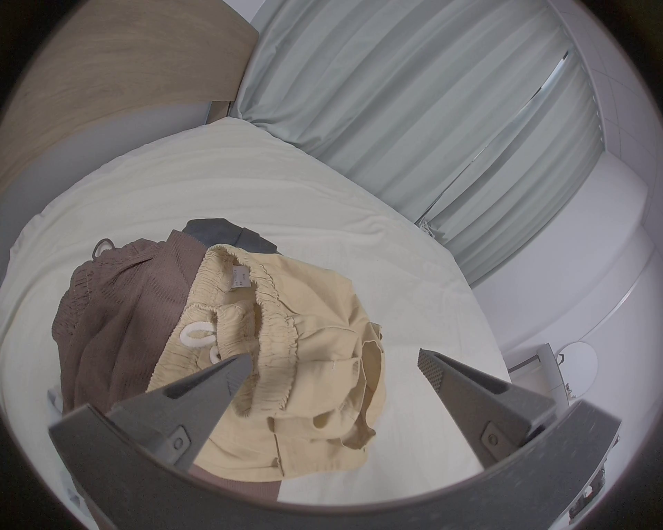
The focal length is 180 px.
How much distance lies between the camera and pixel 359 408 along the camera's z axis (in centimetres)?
17.3

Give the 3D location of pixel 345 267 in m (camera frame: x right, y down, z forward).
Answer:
(0.034, 0.006, 0.428)

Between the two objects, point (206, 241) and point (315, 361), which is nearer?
point (315, 361)

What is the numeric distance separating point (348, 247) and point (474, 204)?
50.94 inches

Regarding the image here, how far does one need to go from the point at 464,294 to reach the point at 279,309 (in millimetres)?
1203

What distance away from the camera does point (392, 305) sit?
0.440m

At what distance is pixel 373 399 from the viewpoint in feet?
0.590

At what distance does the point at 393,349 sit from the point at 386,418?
14.2cm

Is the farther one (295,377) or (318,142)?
(318,142)

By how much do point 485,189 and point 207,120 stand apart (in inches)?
71.77

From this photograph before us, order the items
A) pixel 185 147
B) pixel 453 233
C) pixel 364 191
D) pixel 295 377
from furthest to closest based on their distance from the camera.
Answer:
pixel 453 233, pixel 364 191, pixel 185 147, pixel 295 377

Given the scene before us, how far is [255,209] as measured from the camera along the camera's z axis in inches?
14.69

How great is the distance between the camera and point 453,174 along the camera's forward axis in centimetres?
98.8

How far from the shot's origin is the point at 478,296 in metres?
1.749

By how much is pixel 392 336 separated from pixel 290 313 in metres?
0.300

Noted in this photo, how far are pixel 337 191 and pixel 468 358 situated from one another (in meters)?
0.838

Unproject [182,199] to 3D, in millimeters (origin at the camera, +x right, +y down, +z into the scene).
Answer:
(-280, -123, 267)

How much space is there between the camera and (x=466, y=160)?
89.9 centimetres

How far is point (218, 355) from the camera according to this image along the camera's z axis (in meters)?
0.135

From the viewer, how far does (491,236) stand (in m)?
1.321

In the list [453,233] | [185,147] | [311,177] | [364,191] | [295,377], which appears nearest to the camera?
[295,377]

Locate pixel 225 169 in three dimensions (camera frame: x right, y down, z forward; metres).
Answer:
(-0.284, -0.259, 0.405)

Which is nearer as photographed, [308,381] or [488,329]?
[308,381]
